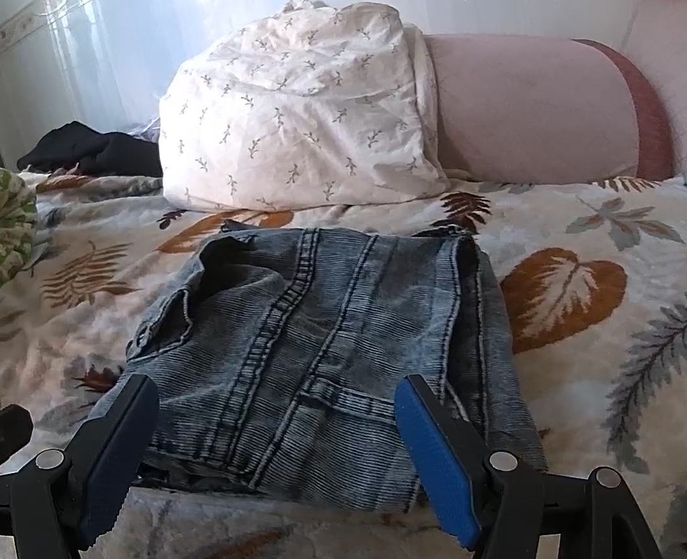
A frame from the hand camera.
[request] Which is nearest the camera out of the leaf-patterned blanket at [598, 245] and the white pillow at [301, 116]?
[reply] the leaf-patterned blanket
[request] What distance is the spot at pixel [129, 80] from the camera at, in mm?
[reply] Its depth is about 801 millimeters.
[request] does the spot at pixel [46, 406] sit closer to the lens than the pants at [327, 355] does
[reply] no
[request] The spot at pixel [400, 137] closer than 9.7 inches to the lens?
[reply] no
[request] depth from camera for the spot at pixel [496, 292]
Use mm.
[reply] Depth: 261 millimeters.
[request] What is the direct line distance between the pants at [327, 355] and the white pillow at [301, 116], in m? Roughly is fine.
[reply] Straight line: 0.34 meters.
